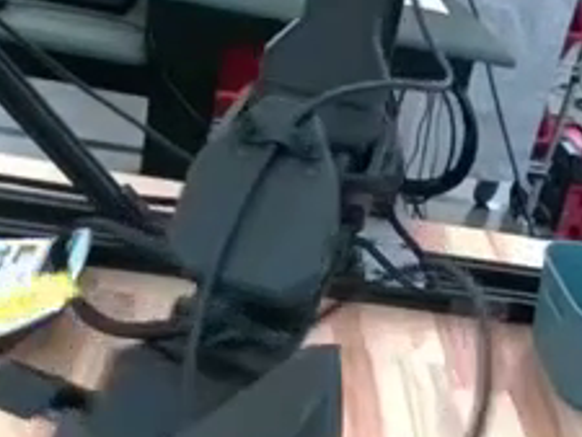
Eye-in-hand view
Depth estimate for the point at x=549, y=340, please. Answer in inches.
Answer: about 24.7 in
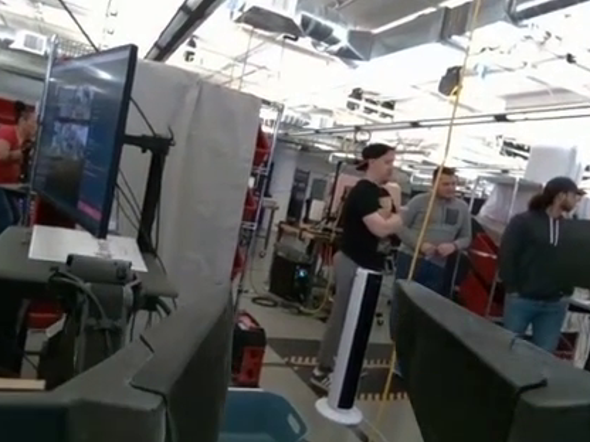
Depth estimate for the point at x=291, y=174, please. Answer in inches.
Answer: about 220.9 in
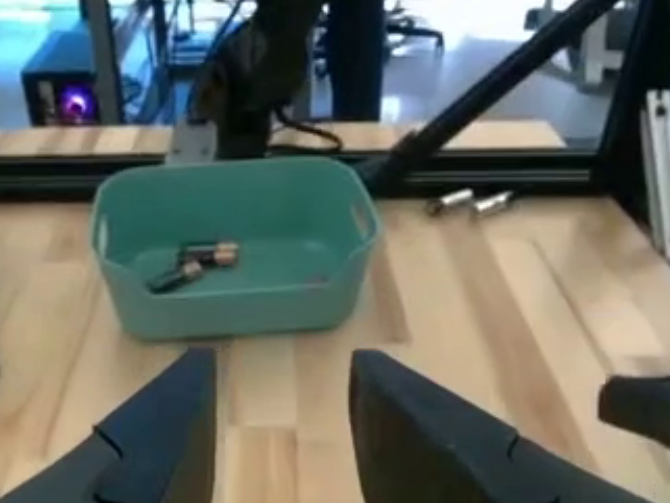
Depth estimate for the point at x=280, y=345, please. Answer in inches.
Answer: about 19.4 in
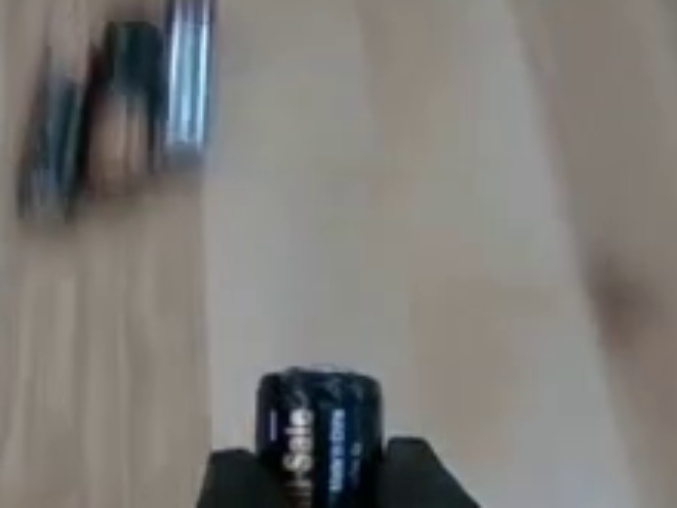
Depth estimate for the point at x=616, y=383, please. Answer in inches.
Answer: about 8.9 in
